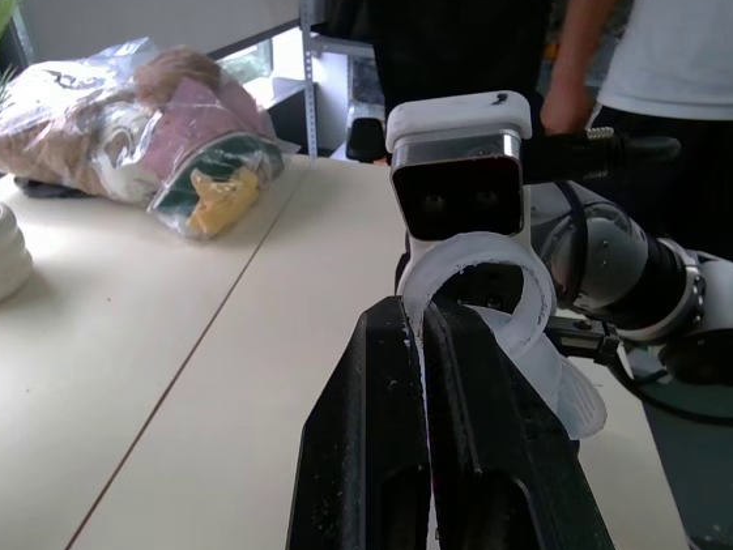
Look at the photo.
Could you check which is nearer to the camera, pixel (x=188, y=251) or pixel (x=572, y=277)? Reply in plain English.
Of pixel (x=188, y=251) and pixel (x=572, y=277), the camera is closer to pixel (x=572, y=277).
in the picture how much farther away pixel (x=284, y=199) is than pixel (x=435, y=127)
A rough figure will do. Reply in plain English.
The extra depth of pixel (x=284, y=199) over pixel (x=435, y=127) is 20 inches.
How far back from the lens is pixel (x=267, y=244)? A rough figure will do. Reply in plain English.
Pixel (x=267, y=244) appears at a camera distance of 23 inches.
